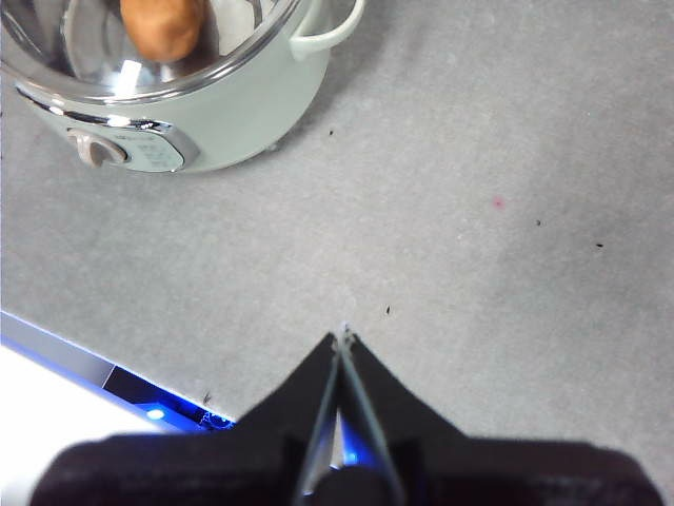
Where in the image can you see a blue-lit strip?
(95, 369)

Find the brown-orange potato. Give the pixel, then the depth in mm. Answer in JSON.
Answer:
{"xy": [160, 26], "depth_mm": 339}

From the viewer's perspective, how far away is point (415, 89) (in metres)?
0.435

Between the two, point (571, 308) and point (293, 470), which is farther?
point (571, 308)

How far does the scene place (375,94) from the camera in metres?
0.435

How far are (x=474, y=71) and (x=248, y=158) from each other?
222 millimetres

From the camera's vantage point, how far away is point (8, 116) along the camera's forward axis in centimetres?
43.7

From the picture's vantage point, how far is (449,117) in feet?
1.407

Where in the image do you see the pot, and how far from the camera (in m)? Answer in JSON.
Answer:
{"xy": [201, 117], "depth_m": 0.317}

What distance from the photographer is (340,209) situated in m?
0.416

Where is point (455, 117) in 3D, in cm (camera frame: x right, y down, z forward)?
(9.9, -12.1, 42.9)

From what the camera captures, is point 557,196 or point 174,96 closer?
point 174,96

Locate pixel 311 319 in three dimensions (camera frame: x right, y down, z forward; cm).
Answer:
(-2.9, 5.8, 39.8)

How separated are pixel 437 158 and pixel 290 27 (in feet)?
0.579

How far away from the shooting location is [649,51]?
1.435 ft

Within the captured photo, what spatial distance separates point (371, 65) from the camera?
1.444ft

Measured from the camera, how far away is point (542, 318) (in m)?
0.394

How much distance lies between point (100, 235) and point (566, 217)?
1.320 ft

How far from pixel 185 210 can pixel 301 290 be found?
0.410 ft
